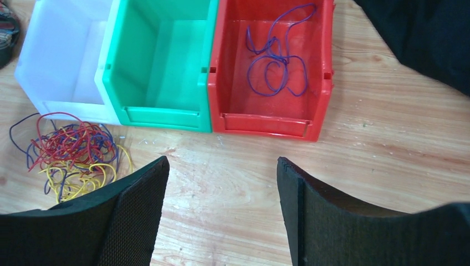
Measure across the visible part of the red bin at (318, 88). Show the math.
Actual size ≈ 12.2 cm
Opposite edges: (210, 68), (333, 71)
Size in pixels = √((333 - 210)² + (71 - 68)²) = 123 px
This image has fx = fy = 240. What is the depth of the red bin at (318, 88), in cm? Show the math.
Depth = focal length × actual size / size in pixels = 240 × 12.2 / 123 = 23.8 cm
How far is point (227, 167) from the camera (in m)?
0.303
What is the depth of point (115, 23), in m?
0.275
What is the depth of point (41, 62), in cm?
30.6
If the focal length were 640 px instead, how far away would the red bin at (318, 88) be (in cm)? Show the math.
Depth = focal length × actual size / size in pixels = 640 × 12.2 / 123 = 63.5 cm
